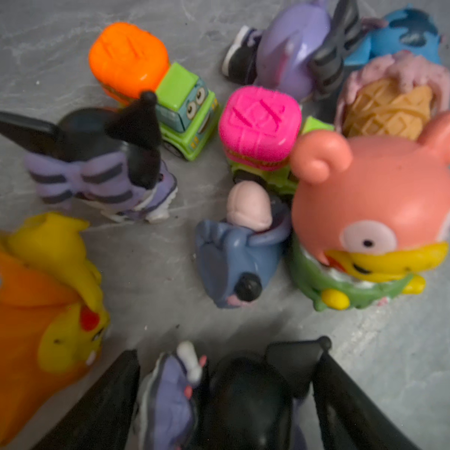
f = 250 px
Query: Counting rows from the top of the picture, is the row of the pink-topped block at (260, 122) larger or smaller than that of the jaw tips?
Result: Smaller
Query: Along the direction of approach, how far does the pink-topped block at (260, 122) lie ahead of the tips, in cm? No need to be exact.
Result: About 3 cm
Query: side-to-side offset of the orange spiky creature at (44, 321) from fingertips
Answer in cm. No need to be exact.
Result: 5 cm to the left
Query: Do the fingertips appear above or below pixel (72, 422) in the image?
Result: Above
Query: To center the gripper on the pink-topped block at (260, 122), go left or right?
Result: Right
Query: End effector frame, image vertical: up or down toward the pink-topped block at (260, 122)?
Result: Up
